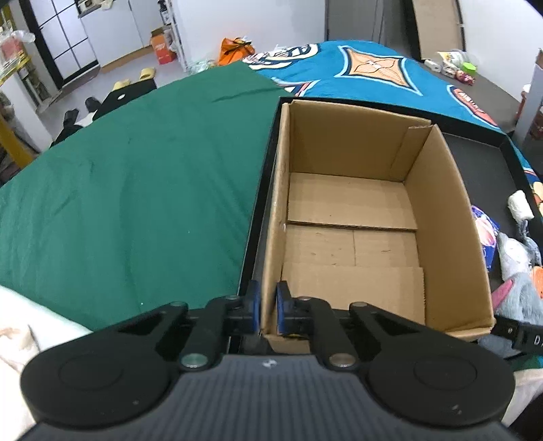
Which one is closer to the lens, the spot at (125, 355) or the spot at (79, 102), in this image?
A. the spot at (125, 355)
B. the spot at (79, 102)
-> A.
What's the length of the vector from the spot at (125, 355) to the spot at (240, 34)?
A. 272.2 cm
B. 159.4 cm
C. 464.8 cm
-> B.
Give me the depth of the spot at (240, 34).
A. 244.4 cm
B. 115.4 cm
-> B.
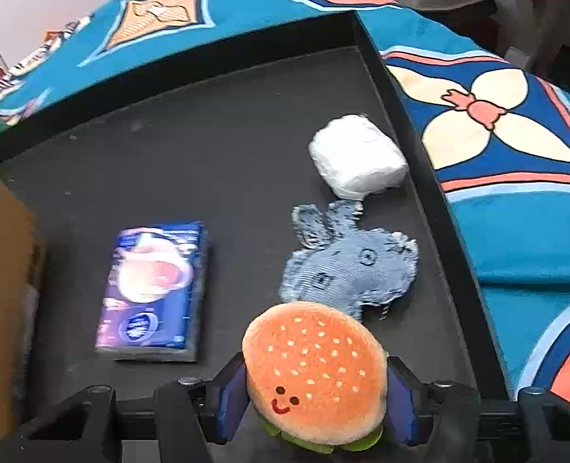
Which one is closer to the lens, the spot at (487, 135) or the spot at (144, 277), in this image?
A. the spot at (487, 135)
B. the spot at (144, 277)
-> B.
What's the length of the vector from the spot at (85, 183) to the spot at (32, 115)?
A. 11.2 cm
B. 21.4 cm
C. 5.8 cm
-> A.
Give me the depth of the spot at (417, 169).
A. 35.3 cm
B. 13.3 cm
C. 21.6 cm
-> C.
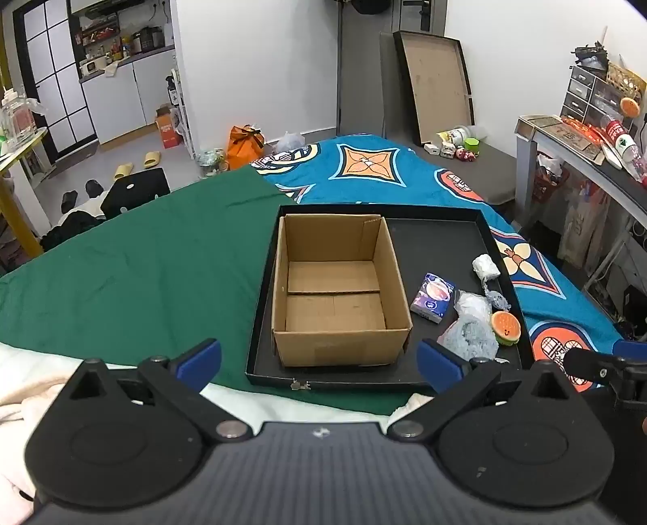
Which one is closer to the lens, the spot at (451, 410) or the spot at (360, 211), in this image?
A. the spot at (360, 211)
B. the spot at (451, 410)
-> B.
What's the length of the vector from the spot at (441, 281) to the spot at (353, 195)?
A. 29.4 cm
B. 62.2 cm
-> A.
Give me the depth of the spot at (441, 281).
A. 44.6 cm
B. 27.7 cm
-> A.
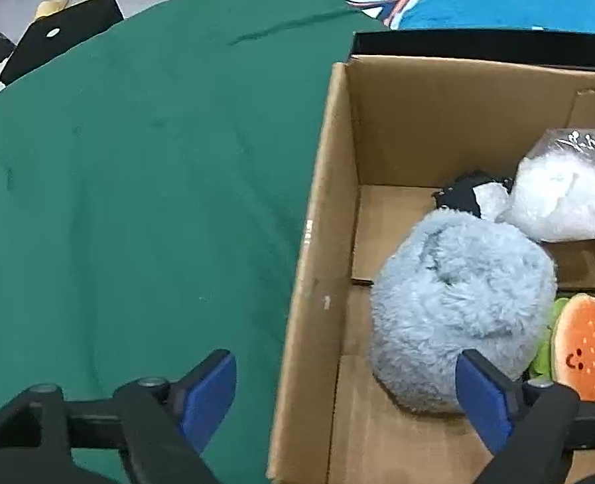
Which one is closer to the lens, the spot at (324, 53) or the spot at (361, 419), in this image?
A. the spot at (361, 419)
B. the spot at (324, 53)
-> A.
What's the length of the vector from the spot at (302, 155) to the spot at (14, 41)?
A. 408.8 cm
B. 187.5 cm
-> B.
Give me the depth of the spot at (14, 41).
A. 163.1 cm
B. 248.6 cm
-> A.
